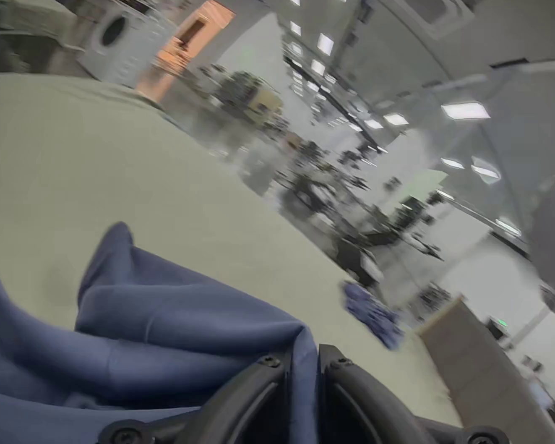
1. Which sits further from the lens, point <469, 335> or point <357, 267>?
point <357, 267>
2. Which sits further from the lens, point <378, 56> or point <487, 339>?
point <378, 56>
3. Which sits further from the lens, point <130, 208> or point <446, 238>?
point <446, 238>
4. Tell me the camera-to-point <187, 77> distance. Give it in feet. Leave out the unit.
17.6
